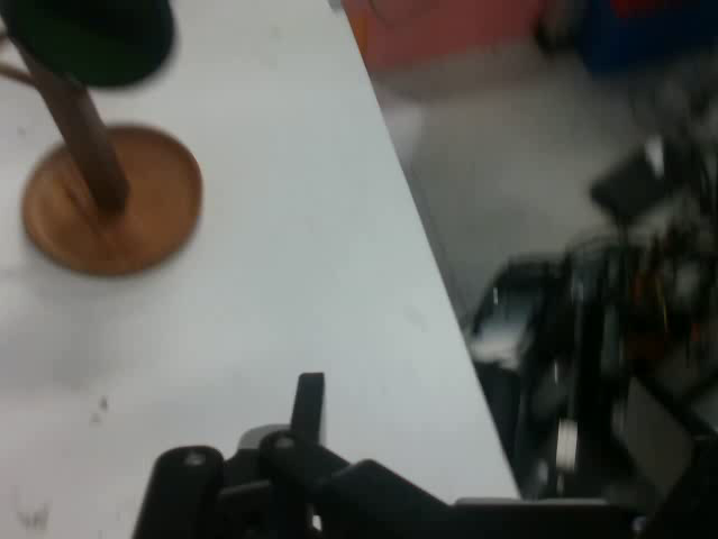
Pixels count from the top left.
Depth check: which is nearer the camera, the green mug at pixel (94, 40) or the mug tree at pixel (111, 203)? Return JSON.
=> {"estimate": "green mug"}
The spot at pixel (463, 224) and the spot at pixel (494, 465): which one is nearer to the camera? Return JSON.
=> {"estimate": "spot at pixel (494, 465)"}
From the camera, how far is the spot at pixel (158, 276)? I need it in centimetres. Round it. Return JSON.
=> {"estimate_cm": 55}
Estimate depth: the spot at pixel (50, 234). I need it in centimetres. Round it. Return JSON.
=> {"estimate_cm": 56}
Measure how far the mug tree at pixel (111, 203) and the green mug at pixel (94, 40) are from each other. I need it in centimetres. Round it. Return JSON.
=> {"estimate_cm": 21}
